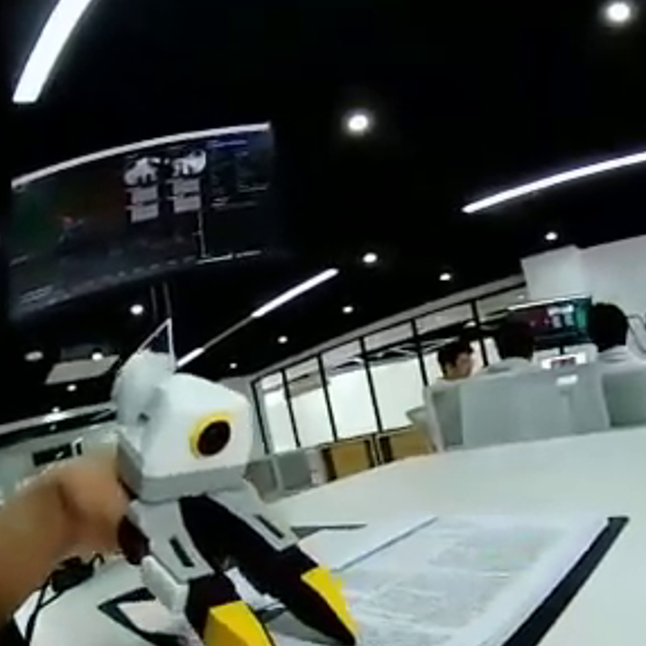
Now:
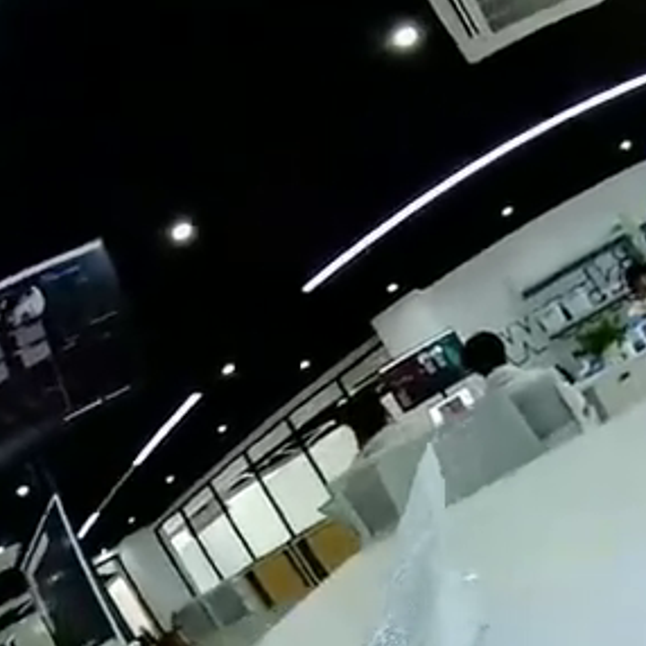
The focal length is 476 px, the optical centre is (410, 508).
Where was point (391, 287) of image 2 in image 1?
[550, 236]
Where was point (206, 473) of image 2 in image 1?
[319, 345]
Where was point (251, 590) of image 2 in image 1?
[322, 466]
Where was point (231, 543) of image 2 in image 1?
[319, 416]
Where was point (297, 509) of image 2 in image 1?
[391, 406]
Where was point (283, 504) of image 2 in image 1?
[381, 398]
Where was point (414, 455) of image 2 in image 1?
[497, 391]
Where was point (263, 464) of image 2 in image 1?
[376, 355]
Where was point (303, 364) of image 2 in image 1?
[444, 277]
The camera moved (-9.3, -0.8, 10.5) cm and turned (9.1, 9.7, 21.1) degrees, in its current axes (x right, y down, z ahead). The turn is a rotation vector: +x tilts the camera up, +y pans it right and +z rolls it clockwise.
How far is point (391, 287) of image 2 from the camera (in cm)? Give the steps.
In image 1: (550, 236)
Lens distortion: too large to triangulate
Depth by eye ~ 496.7 cm
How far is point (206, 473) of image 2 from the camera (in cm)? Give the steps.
In image 1: (319, 345)
Lens distortion: too large to triangulate
Depth by eye ~ 535.4 cm
